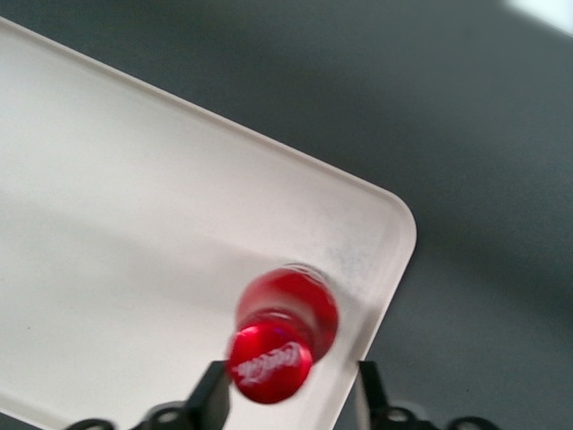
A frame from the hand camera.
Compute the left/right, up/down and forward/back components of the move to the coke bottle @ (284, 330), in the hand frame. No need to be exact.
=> 0 cm left, 2 cm up and 0 cm back to reach the coke bottle @ (284, 330).
